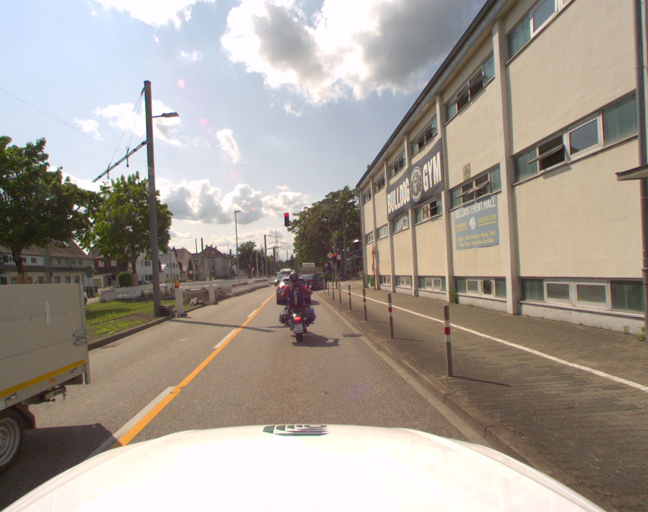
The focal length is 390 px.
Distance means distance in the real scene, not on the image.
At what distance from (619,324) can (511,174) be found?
4.81m

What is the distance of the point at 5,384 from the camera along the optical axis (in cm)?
295

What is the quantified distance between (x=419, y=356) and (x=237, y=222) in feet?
124

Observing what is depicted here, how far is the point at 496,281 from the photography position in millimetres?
12323

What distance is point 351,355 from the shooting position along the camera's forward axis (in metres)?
7.41

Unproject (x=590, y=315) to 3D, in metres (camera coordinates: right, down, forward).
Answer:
(5.36, 1.23, 8.46)

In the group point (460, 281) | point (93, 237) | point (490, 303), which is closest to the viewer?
point (490, 303)

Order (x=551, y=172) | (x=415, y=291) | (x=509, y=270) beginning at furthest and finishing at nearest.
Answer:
(x=415, y=291), (x=509, y=270), (x=551, y=172)

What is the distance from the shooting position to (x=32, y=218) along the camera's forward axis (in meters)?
19.6

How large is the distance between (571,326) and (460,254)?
624cm

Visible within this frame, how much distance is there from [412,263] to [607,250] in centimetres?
1166

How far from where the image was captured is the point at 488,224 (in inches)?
488

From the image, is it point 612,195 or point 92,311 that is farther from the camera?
point 612,195

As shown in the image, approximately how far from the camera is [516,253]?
36.2ft

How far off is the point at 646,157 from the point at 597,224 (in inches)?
64.6

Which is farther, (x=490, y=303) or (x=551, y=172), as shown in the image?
(x=490, y=303)

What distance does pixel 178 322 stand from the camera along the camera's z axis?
47.1 ft

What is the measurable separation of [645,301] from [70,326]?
329 inches

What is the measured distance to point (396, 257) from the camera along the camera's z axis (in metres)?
23.4

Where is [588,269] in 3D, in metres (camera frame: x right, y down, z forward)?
(5.32, 0.31, 8.50)

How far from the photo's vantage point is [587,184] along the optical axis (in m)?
8.49

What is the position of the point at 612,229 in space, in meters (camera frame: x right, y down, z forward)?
(5.34, -0.46, 7.90)

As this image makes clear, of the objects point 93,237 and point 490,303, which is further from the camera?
point 93,237
